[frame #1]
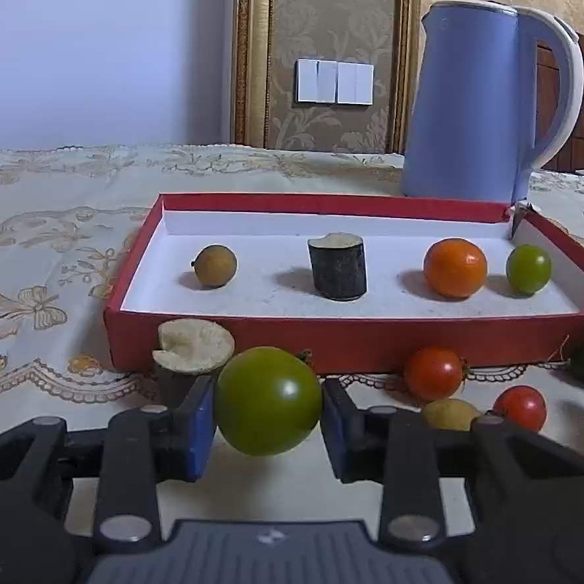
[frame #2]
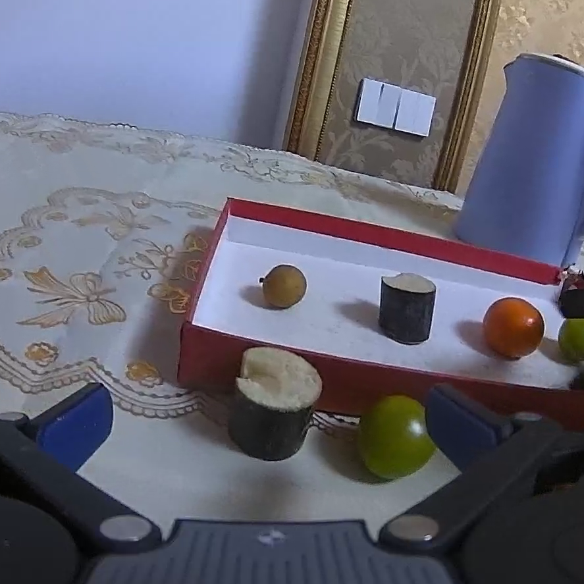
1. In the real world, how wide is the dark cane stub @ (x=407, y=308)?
3.3 cm
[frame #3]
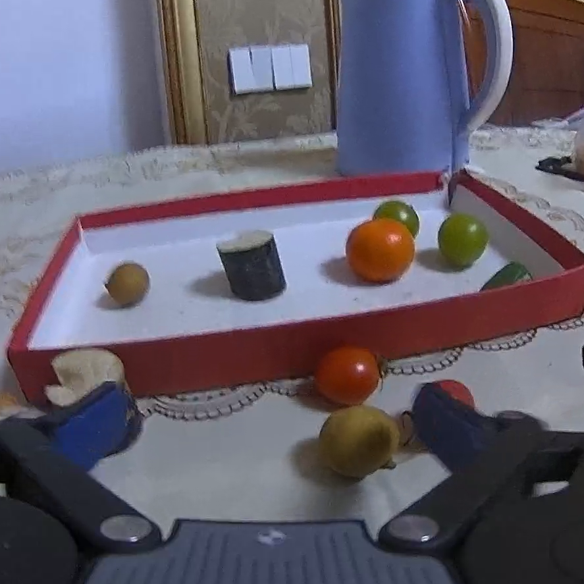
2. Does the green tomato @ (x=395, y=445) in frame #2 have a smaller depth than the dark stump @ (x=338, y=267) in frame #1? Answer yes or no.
yes
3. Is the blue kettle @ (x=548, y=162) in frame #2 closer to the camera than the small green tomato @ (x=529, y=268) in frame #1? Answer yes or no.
no
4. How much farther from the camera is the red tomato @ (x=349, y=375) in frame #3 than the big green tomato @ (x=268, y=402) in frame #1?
6.8 cm
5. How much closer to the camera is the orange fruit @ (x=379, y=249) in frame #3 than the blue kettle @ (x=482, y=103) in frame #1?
15.2 cm
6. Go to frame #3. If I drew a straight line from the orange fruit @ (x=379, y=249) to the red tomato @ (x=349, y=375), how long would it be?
11.1 cm
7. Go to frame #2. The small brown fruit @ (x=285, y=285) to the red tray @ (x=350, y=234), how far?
10.9 cm
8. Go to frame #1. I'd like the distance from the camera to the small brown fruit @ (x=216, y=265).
29.9 cm
